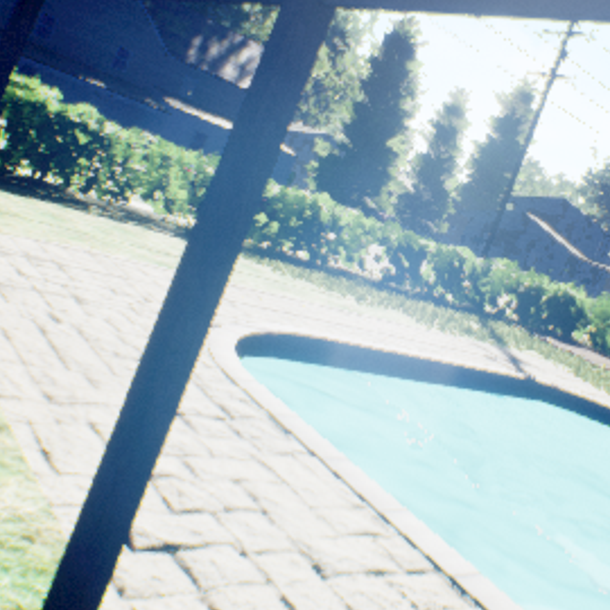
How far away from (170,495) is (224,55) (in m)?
55.9

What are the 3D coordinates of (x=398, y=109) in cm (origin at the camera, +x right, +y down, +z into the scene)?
(687, -1426, 5077)

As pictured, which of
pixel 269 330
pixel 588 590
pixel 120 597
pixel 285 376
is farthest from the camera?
pixel 588 590

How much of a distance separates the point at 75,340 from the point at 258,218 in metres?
12.8

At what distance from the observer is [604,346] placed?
1054 inches

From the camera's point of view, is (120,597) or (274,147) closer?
(274,147)

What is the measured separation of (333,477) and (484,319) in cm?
1631

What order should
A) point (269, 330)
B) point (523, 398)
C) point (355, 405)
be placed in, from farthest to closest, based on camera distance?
1. point (523, 398)
2. point (355, 405)
3. point (269, 330)

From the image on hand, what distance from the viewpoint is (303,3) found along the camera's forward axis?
9.40 ft

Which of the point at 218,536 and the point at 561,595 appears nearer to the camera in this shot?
the point at 218,536

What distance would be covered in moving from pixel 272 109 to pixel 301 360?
8.41 m

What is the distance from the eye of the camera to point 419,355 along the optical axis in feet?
40.8

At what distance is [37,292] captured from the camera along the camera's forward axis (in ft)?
28.0

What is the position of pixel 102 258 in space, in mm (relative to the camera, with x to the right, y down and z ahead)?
(-2859, -774, 11431)

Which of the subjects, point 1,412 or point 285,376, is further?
point 285,376

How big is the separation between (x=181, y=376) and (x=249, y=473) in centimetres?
273

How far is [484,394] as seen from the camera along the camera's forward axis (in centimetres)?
1378

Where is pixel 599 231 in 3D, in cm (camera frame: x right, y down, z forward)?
(3081, -758, 7102)

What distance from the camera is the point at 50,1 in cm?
4782

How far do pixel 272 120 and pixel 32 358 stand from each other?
430cm

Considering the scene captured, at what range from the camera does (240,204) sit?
305 centimetres

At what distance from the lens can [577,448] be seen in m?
14.7

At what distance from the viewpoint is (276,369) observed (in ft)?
36.0
